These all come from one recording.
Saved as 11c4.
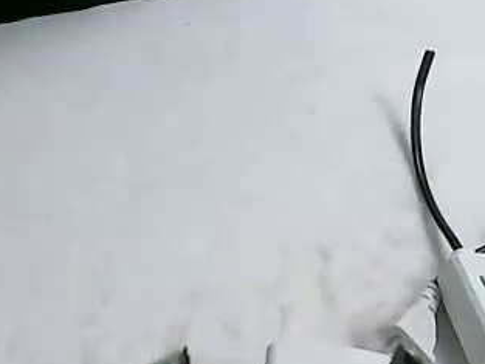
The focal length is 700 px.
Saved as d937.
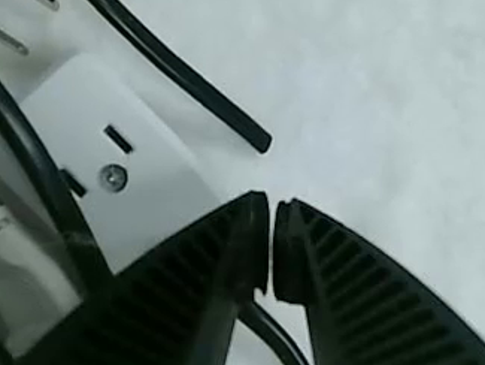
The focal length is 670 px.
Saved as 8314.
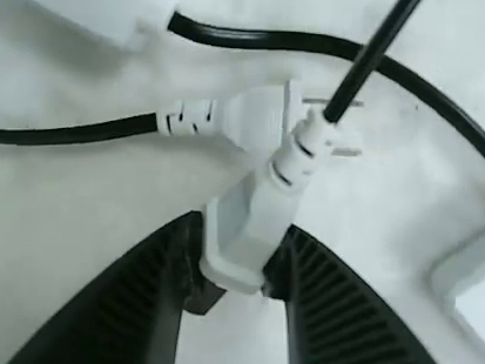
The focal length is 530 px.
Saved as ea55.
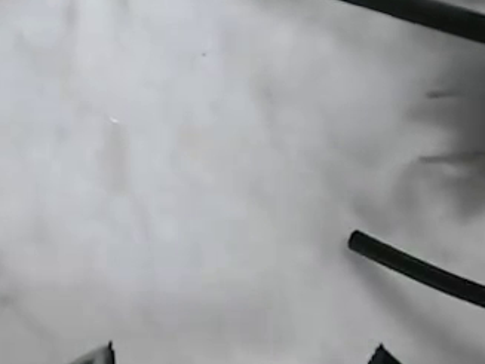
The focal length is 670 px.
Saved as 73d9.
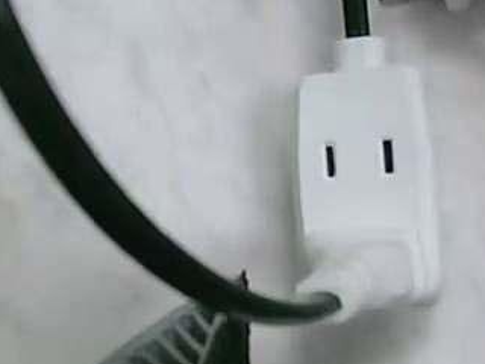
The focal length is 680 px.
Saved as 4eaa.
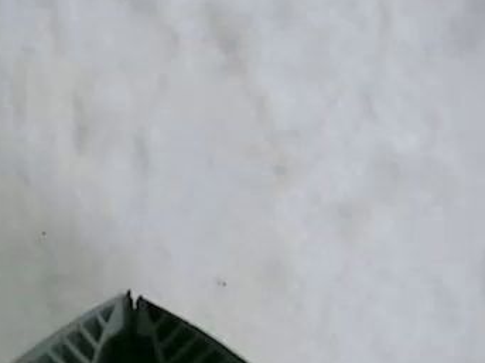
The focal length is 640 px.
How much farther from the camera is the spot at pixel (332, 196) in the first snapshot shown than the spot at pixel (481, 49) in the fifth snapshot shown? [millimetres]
199 mm

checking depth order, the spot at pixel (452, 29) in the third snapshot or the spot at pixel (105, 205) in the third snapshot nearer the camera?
The spot at pixel (452, 29) in the third snapshot

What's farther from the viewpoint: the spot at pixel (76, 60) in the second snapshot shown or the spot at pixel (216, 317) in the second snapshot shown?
The spot at pixel (76, 60) in the second snapshot shown

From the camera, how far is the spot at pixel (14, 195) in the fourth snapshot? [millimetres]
151 mm

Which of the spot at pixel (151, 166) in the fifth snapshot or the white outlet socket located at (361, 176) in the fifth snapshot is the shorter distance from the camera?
The white outlet socket located at (361, 176) in the fifth snapshot

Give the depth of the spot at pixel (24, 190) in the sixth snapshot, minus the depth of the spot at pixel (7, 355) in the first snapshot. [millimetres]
-141 mm

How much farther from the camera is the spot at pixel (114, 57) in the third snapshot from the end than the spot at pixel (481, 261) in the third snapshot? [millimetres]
20 mm

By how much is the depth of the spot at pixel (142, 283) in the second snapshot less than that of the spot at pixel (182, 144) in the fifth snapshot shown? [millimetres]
69 mm

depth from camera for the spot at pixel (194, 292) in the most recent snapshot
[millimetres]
160 mm

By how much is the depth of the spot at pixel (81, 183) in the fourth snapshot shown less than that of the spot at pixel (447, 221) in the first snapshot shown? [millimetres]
177 mm

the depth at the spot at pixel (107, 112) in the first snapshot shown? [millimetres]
433 mm

